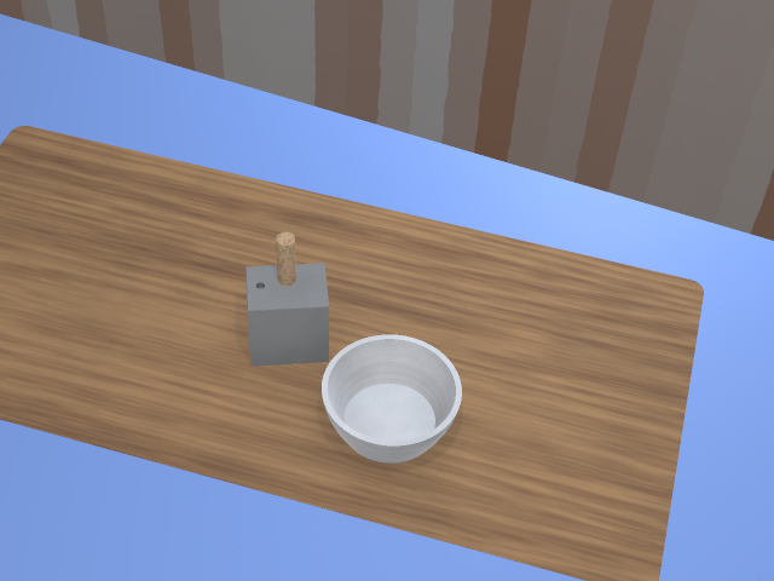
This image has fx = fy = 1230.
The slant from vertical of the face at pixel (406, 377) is 24°.
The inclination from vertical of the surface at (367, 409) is 90°.
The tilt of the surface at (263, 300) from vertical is 90°.
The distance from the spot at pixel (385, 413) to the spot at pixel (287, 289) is 0.12 meters.
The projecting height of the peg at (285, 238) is 0.04 meters.
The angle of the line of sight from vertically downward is 43°.
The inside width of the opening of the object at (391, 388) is 0.10 meters.
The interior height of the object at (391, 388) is 0.04 meters.
